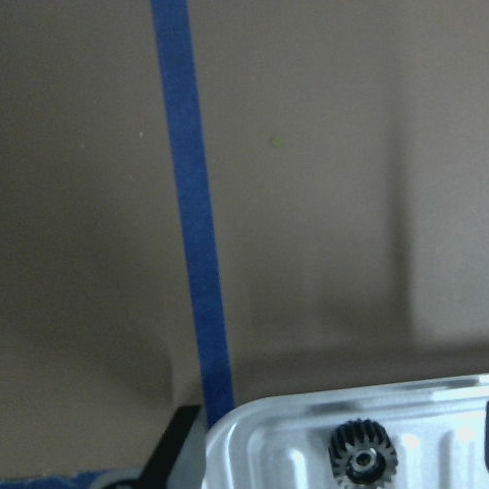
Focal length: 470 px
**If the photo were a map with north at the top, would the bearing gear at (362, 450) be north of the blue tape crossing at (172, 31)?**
no

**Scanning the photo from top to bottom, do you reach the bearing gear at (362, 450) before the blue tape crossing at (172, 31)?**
no

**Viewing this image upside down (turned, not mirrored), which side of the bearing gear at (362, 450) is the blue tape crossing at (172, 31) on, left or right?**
right

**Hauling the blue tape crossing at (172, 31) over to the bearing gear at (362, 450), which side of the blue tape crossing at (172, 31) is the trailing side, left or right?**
left

